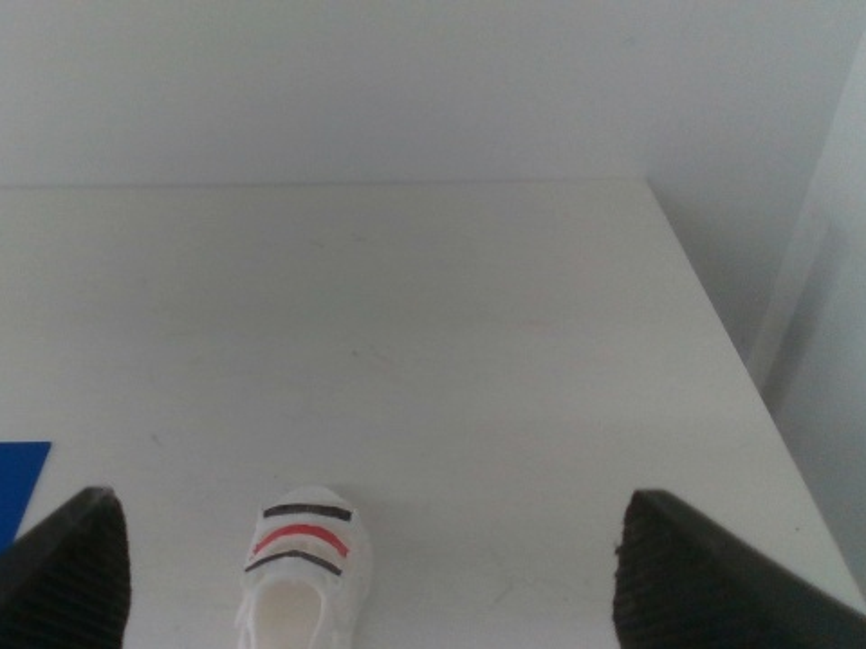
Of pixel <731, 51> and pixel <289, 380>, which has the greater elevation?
It's pixel <731, 51>.
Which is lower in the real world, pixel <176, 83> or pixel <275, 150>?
Pixel <275, 150> is lower.
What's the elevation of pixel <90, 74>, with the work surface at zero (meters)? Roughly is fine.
It's 0.09m up.
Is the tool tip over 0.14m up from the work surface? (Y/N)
Y
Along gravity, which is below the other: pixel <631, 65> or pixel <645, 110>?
Pixel <645, 110> is lower.
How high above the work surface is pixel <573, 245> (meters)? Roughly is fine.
Its height is 0.00m.
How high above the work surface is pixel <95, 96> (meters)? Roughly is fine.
Its height is 0.07m.
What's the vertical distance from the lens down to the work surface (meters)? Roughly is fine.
The camera is at 0.33m.
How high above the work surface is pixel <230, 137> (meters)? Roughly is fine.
It's 0.04m up.
